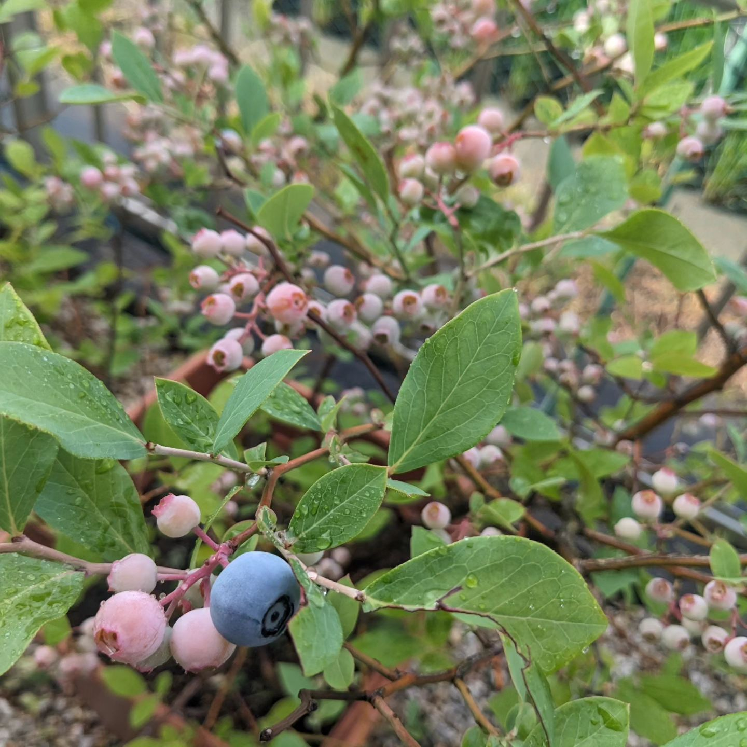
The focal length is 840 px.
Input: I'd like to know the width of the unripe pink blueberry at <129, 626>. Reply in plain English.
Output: The real width of the unripe pink blueberry at <129, 626> is roughly 0.012 m.
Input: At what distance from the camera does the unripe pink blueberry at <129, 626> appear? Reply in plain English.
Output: The estimated depth of the unripe pink blueberry at <129, 626> from the camera is 0.138 m.
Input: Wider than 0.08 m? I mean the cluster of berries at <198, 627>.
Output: No.
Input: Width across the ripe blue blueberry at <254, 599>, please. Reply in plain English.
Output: In reality, the ripe blue blueberry at <254, 599> is 0.016 m wide.
